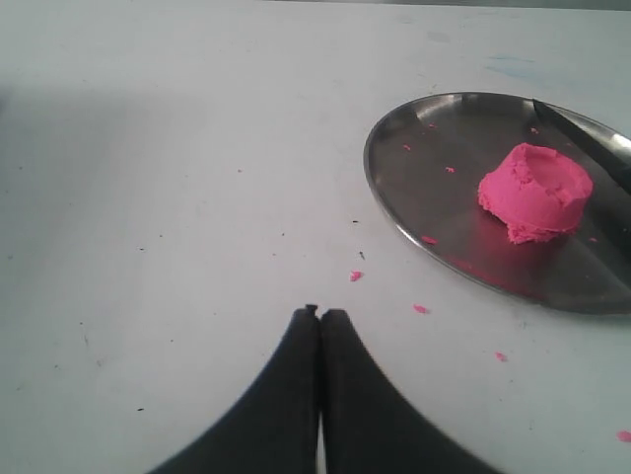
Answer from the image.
Q: Which is nearer to the camera, would you say: the black knife at (592,143) or the pink dough at (537,191)?
A: Looks like the pink dough.
Q: In this image, is the pink dough at (537,191) narrower than 120 millimetres? True or false?
A: True
Q: Depth reading at the round steel plate at (424,168)?
A: Close to 400 millimetres.
